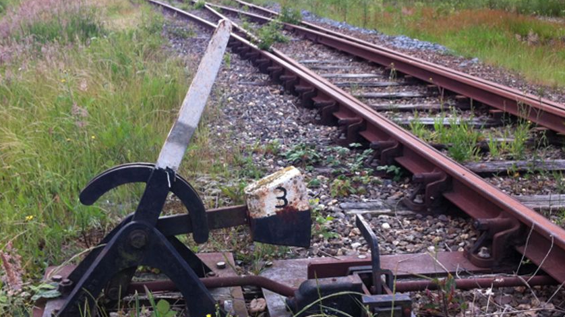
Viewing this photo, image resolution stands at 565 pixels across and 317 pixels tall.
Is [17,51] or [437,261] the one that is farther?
[17,51]

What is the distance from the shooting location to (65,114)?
172 inches

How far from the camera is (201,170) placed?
3.87 metres

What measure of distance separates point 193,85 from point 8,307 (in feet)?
3.48

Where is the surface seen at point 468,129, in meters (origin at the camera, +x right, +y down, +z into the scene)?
(1.43, -0.23, 4.62)

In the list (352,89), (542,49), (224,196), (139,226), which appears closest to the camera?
(139,226)

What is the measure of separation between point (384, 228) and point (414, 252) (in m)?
0.31

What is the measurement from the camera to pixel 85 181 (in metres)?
3.42

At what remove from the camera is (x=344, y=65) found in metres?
8.28

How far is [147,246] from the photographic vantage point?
6.71ft

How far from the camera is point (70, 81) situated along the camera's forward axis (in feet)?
17.4

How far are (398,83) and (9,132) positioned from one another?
4275 mm

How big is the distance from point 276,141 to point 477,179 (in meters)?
1.68

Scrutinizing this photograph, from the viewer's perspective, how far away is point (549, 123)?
467 centimetres

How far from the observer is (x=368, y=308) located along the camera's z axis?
76.5 inches

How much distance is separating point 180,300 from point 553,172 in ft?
8.40

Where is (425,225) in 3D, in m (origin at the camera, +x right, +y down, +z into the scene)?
(0.75, 0.35, 3.18)

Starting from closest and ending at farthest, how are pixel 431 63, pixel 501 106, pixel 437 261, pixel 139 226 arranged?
pixel 139 226
pixel 437 261
pixel 501 106
pixel 431 63

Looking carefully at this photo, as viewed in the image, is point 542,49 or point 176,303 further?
point 542,49

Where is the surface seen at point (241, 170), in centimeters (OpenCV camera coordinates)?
(-26, 8, 387)

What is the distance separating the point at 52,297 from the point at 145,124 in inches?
89.8

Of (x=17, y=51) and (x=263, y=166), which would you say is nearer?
(x=263, y=166)

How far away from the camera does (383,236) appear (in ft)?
10.00
